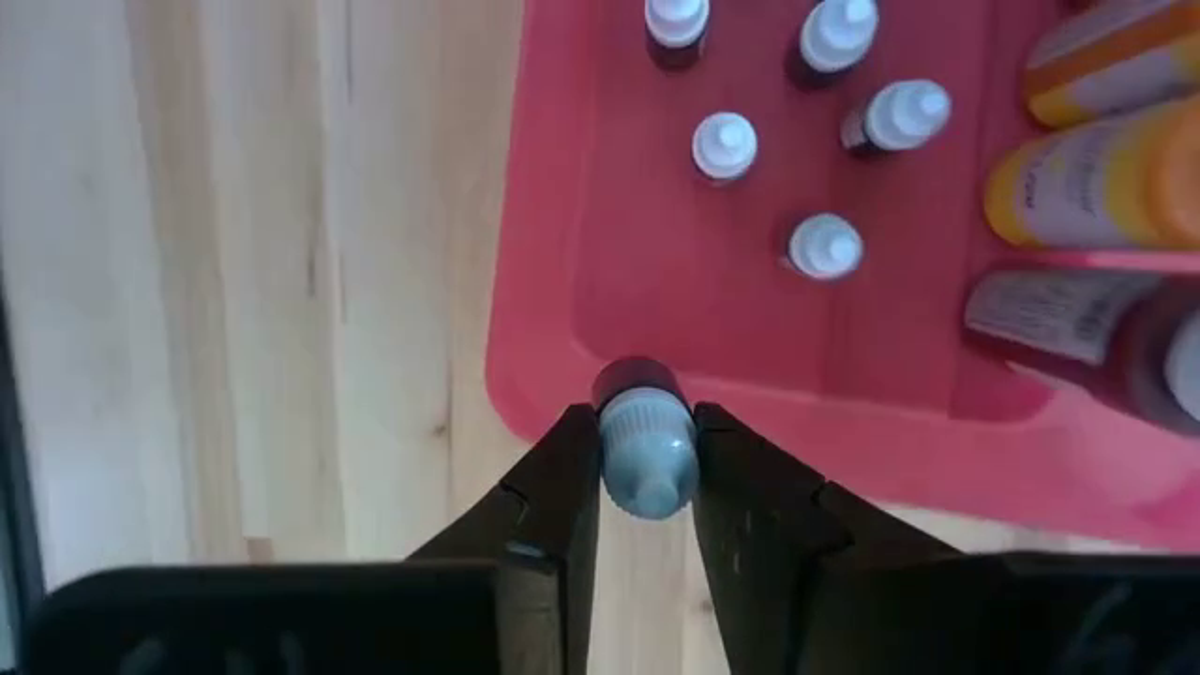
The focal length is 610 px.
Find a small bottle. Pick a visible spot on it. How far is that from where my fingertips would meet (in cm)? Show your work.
Where the fingertips would meet: at (656, 439), depth ≈ 10.9 cm
Small bottle: at (902, 119), depth ≈ 15.6 cm
Ahead = object depth - fingertip depth = 15.6 - 10.9 = 4.7 cm
Right of the fingertips ≈ 6.8 cm
Down from the fingertips ≈ -7.4 cm
Straight-line distance = √(ahead² + right² + down²) = √(4.7² + 6.8² + (-7.4)²) = 11.1 cm
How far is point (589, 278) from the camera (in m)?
0.214
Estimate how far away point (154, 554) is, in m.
0.254
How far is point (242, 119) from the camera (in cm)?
22.1
